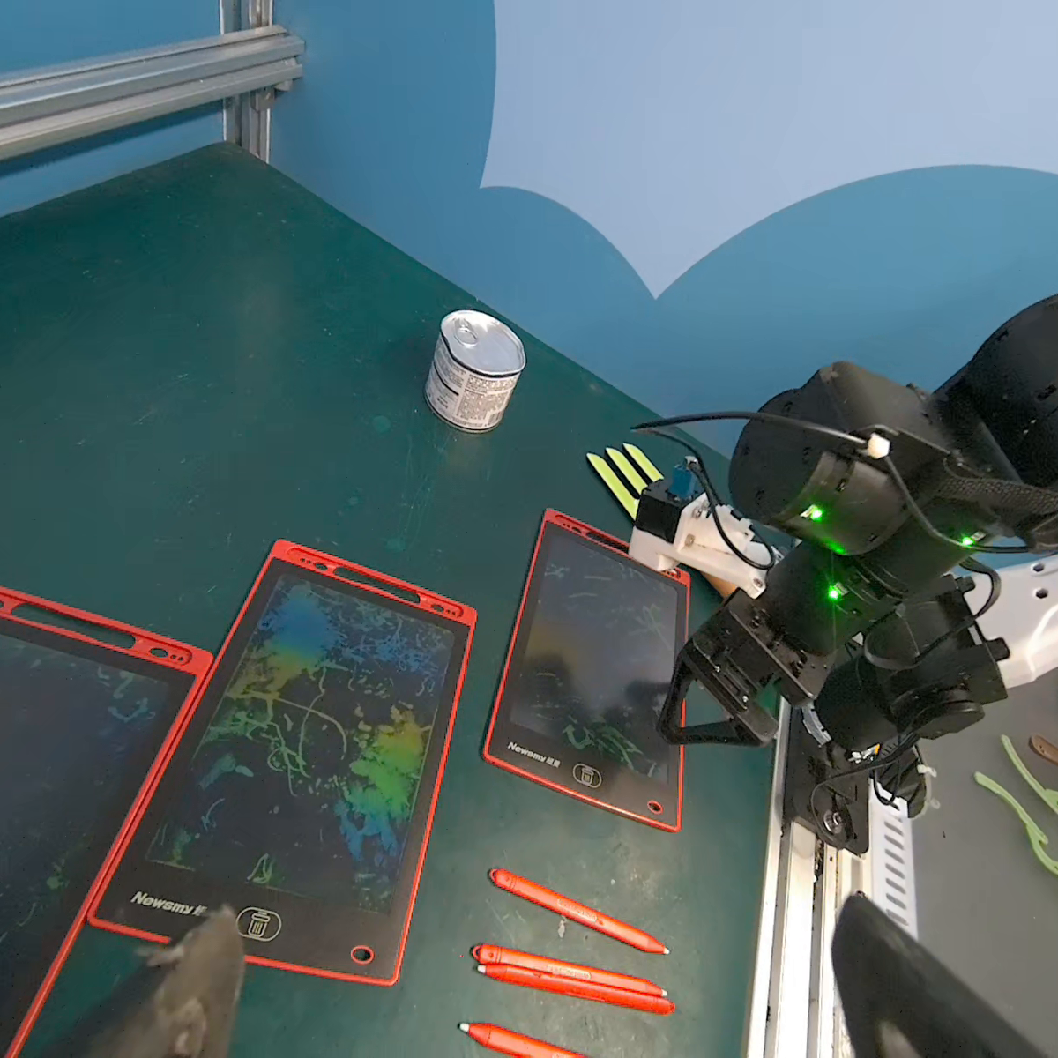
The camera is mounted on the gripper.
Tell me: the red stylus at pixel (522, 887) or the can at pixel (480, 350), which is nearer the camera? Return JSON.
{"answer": "red stylus"}
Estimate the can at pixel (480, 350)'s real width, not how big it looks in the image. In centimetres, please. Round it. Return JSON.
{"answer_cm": 7}
